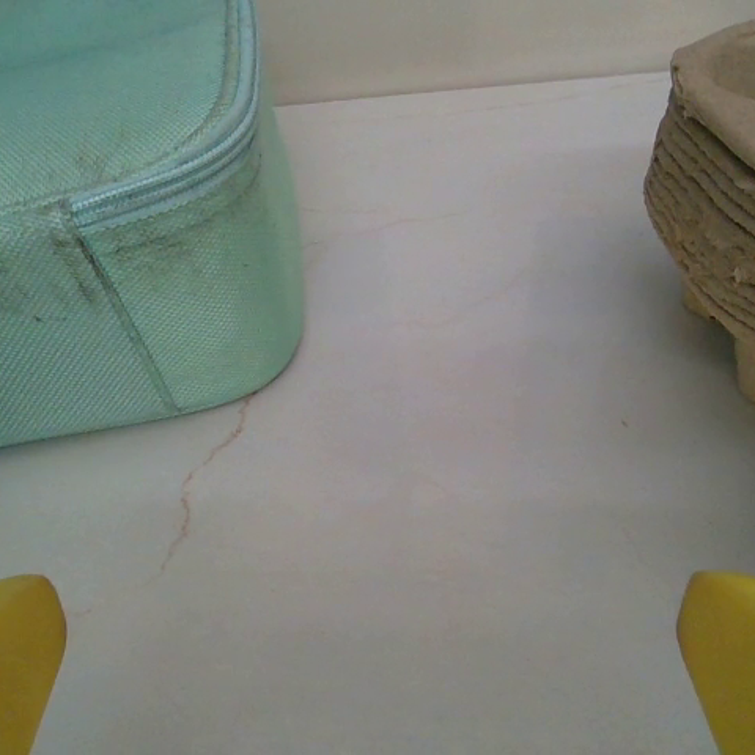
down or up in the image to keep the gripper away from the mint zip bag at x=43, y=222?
Down.
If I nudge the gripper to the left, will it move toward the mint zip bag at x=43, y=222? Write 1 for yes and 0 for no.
1
